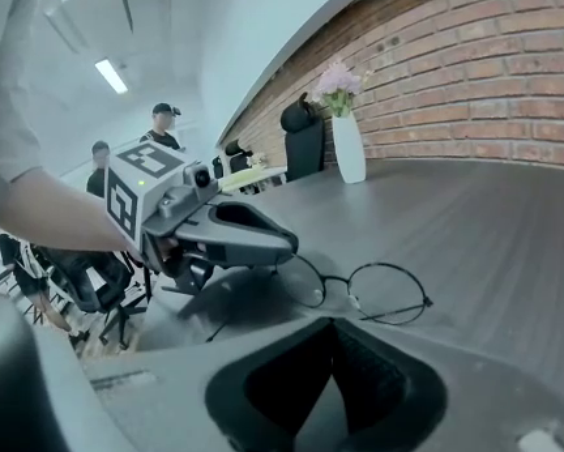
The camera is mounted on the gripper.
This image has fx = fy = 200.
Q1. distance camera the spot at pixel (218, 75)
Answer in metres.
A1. 2.031 m

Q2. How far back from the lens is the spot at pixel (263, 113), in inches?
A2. 67.1 in

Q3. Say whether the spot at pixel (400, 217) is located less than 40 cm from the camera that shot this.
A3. yes

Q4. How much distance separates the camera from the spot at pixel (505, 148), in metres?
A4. 0.294 m

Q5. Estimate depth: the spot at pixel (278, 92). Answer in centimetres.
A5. 131.8 cm

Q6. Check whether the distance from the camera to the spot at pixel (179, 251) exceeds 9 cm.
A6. yes

